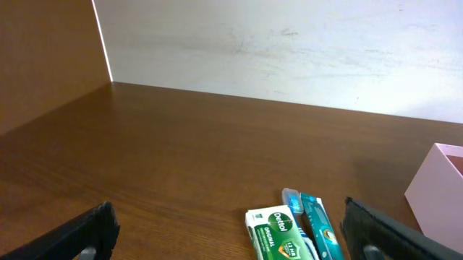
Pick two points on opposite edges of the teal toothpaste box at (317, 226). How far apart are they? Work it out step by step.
Real size ≈ 2.3 cm
Opposite edges: (311, 229), (329, 223)
Apparent size = √((329 - 311)² + (229 - 223)²) = 19 px
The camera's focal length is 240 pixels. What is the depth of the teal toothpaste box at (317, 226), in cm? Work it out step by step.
Depth = focal length · real size / apparent size = 240 · 2.3 / 19 = 29.1 cm
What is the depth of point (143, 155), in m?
0.419
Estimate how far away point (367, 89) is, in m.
0.561
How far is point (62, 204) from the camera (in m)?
0.319
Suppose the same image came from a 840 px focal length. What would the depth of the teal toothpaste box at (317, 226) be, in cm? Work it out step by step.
Depth = focal length · real size / apparent size = 840 · 2.3 / 19 = 101.7 cm
